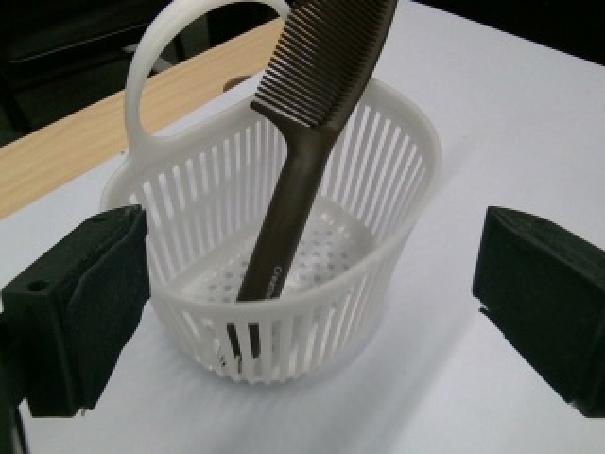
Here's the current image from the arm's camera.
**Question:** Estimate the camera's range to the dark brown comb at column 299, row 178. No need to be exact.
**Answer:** The dark brown comb at column 299, row 178 sits about 18 centimeters away.

